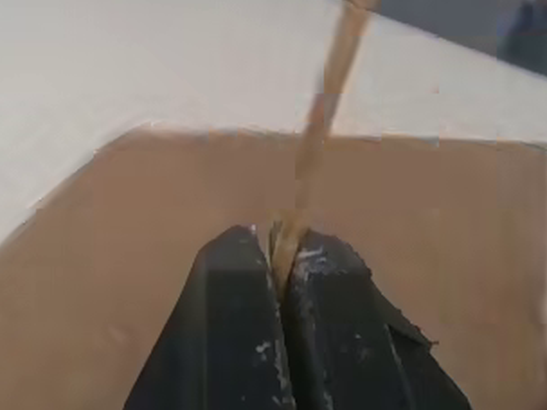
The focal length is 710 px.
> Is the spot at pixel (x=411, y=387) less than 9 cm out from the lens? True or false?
true
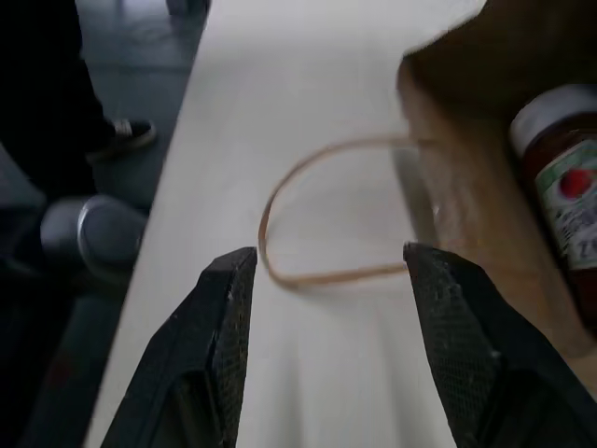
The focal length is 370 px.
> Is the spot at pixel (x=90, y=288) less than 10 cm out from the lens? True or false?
false
